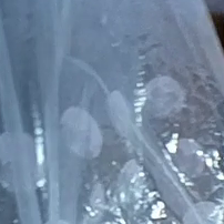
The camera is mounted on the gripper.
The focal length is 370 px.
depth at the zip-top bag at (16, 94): 0.148 meters.
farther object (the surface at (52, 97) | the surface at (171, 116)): The surface at (171, 116).
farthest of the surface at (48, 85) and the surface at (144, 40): The surface at (144, 40).
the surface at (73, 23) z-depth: 0.183 meters.
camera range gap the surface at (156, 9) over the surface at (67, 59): 0.070 meters.
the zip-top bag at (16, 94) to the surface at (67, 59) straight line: 0.037 meters.
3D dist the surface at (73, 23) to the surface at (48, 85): 0.040 meters.
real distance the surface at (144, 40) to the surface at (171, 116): 0.048 meters.
